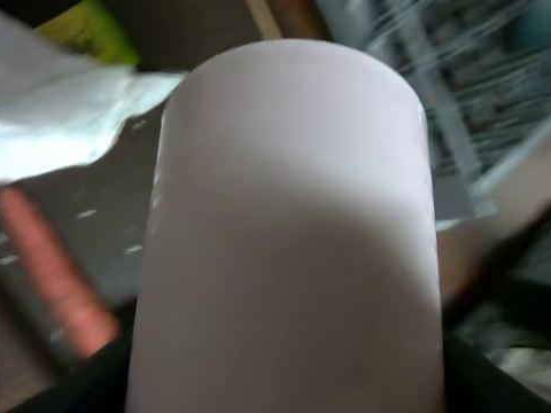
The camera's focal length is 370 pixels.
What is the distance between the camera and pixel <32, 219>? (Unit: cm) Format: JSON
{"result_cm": 25.5}
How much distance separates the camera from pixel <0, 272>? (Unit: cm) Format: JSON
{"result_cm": 25.8}
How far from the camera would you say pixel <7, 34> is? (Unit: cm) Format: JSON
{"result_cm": 22.6}
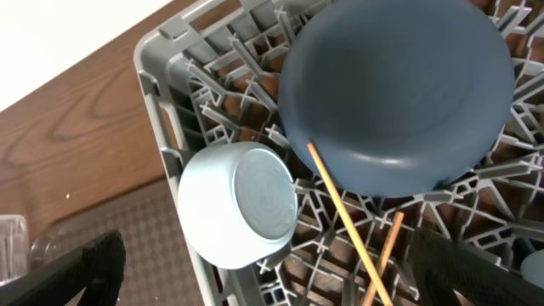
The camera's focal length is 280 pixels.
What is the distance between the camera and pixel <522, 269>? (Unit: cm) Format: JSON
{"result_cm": 22.3}
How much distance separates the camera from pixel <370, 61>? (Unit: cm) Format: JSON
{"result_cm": 21.9}
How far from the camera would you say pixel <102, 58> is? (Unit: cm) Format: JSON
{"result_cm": 45.5}
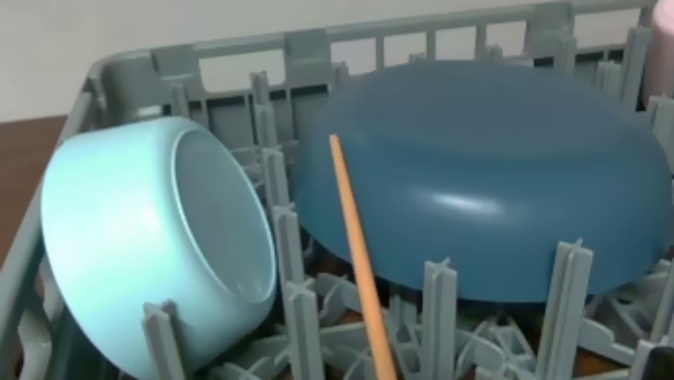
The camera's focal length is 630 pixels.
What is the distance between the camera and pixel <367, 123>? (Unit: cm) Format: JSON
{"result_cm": 30.9}
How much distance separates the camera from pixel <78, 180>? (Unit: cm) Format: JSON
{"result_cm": 24.1}
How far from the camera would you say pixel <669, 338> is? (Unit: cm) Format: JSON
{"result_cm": 27.6}
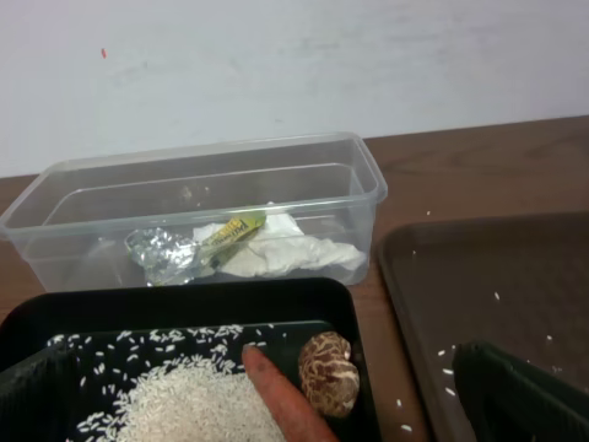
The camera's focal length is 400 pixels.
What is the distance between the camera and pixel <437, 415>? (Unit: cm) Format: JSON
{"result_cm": 25.9}
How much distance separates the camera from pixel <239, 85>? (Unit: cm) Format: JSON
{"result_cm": 56.9}
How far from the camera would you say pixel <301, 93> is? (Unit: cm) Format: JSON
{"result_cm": 58.4}
